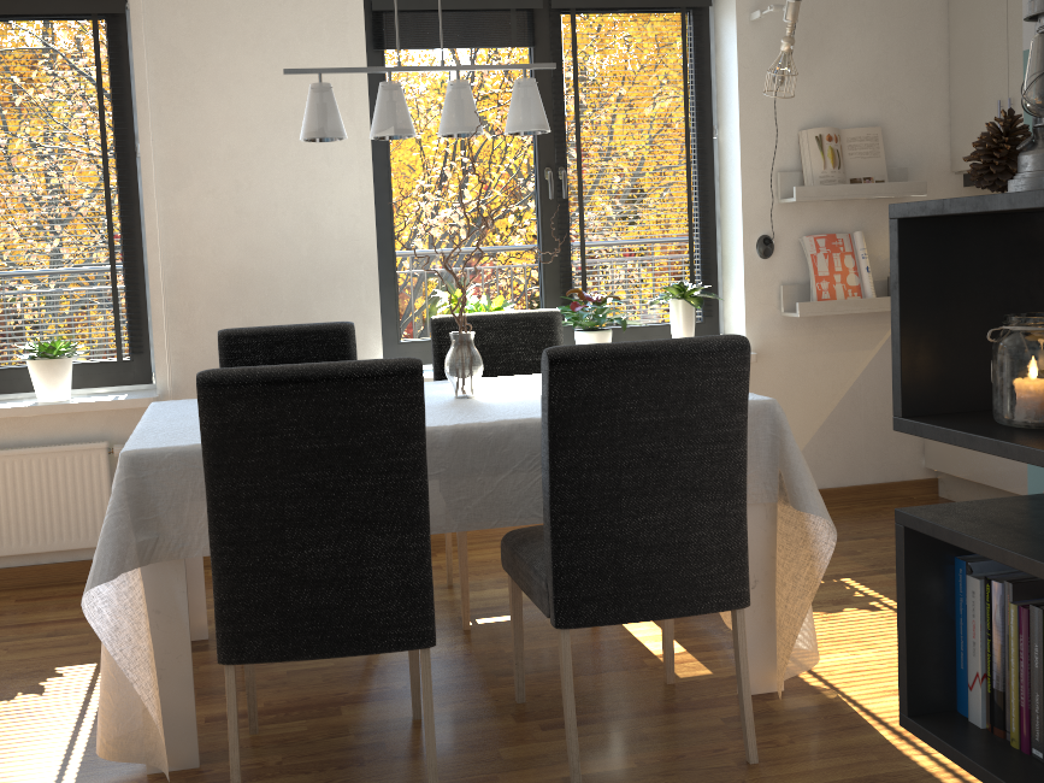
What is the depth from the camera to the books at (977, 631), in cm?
141.3
